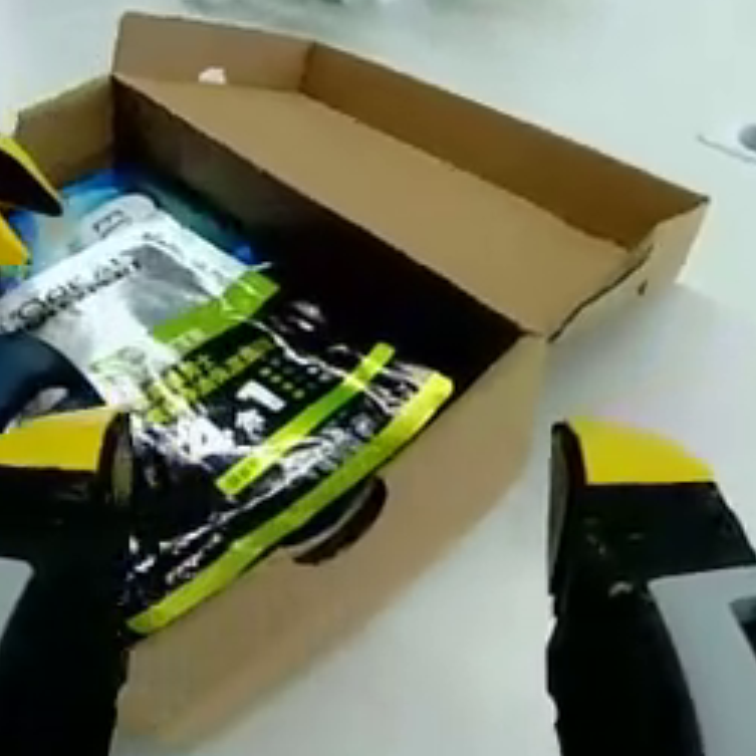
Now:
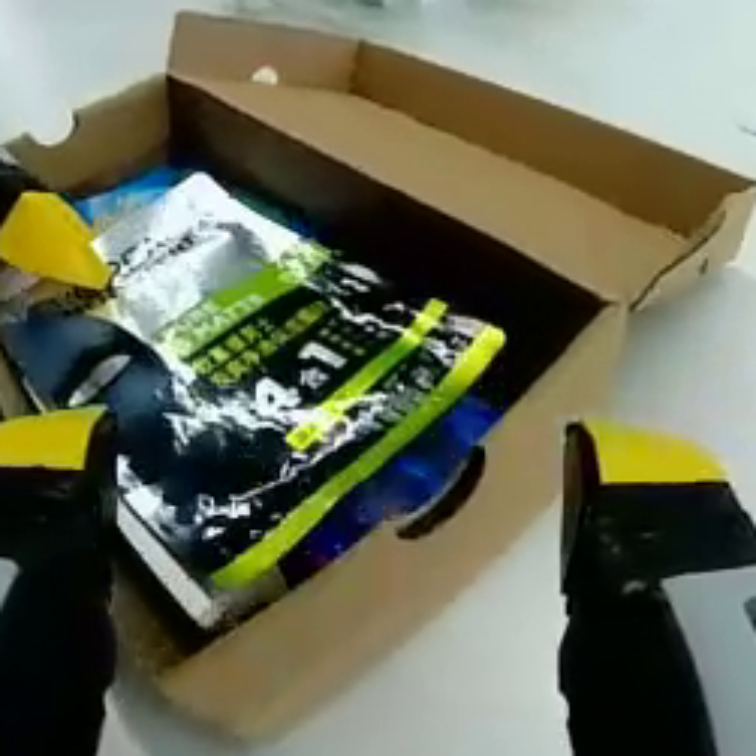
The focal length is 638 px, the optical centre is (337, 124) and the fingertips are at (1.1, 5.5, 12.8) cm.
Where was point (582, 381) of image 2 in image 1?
[497, 412]
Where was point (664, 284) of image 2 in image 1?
[587, 314]
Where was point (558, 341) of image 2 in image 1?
[473, 371]
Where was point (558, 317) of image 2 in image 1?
[480, 344]
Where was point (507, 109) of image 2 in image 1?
[456, 116]
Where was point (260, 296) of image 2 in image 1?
[201, 332]
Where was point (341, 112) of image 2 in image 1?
[288, 117]
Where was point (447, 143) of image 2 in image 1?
[394, 148]
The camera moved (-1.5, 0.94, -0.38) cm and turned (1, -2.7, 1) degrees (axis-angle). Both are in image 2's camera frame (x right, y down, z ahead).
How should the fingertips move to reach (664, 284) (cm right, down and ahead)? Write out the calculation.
In image 1: (587, 314)
Lens distortion: large, but it mostly cancels out here
Without the rotation = (587, 314) rotated by (-1, 2.7, -1) degrees = (627, 325)
Parallax in y = 325 - 284 = 41 px
Pixels from centre = 325 - 124 = 201 px
Depth = (focal length * move down - pixels from centre * move ahead) / parallax = (638 * 0.94 - 201 * (-0.38)) / 41 = (599.72 - (-76.38)) / 41 = 676.1 / 41 = 16.5 cm
Right of the camera: about 9.6 cm
Down from the camera: about 4.7 cm
Offset = (right, down, depth) - fingertips = (9.6, 4.7, 16.5) - (1.1, 5.5, 12.8) = (8.5, -0.8, 3.7) cm
Is that point where the fingertips would close? no
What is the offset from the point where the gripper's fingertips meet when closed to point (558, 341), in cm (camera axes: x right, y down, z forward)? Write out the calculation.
In image 1: (473, 371)
Lens distortion: large, but it mostly cancels out here
Without the rotation = (473, 371) rotated by (-1, 2.7, -1) degrees = (510, 384)
Parallax in x = 510 - 558 = -48 px
Pixels from centre = 510 - 337 = 173 px
Depth = (focal length * move right - pixels from centre * move ahead) / parallax = (638 * (-1.5) - 173 * (-0.38)) / (-48) = (-957 - (-65.74)) / (-48) = -891.26 / (-48) = 18.6 cm
Right of the camera: about 7.0 cm
Down from the camera: about 6.9 cm
Offset = (right, down, depth) - fingertips = (7.0, 6.9, 18.6) - (1.1, 5.5, 12.8) = (5.9, 1.4, 5.8) cm
Is that point where the fingertips would close? no
